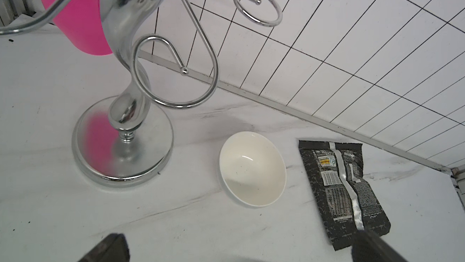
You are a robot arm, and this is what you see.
Where is the chrome rack at <129, 4> left-right relative to the gripper fingers, and how far, in cm? Return JSON. Use signs: + is right.
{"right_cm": -8.6}

How big a vertical shift, in the gripper's own frame, aims the gripper at the chrome rack at <129, 4>, in cm? Return JSON. Positive means up.
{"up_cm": 7.1}

How far ahead of the fingertips is the chrome rack at <129, 4>, measured along the gripper's pointing direction, in cm? Return JSON.
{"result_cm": 14.7}

